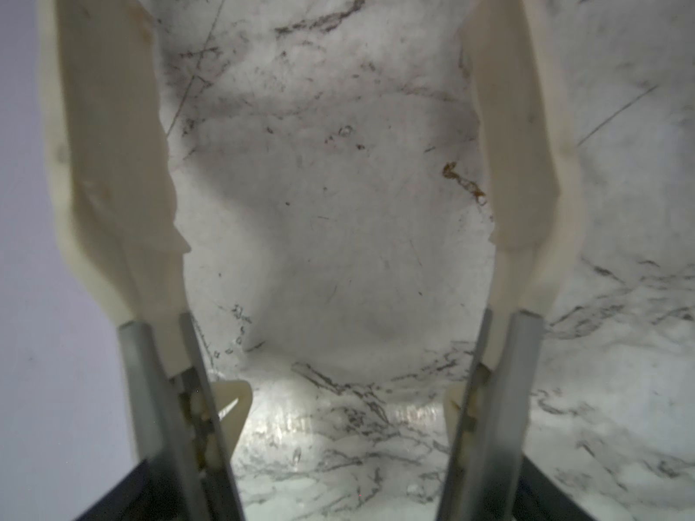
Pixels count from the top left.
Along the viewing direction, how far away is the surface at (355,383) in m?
0.111

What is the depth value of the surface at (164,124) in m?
0.095

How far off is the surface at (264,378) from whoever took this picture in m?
0.109

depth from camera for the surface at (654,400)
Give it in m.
0.114

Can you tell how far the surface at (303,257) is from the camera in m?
0.103

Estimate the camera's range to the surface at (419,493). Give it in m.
0.118

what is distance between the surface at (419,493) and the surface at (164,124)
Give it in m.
0.158

